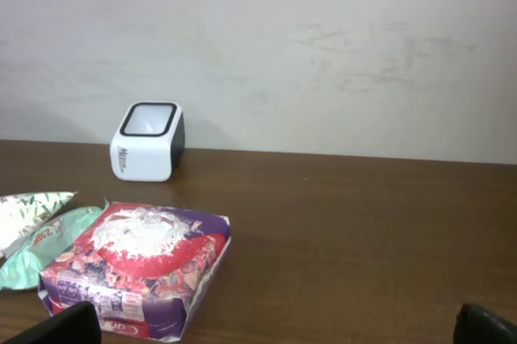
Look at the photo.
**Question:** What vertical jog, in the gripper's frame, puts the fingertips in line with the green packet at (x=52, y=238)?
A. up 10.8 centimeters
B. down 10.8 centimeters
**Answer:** B. down 10.8 centimeters

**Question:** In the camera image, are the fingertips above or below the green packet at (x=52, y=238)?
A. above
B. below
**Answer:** B. below

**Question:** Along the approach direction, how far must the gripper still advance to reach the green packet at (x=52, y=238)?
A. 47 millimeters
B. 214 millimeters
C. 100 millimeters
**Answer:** B. 214 millimeters

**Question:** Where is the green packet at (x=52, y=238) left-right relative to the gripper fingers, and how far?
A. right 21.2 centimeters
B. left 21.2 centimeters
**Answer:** B. left 21.2 centimeters

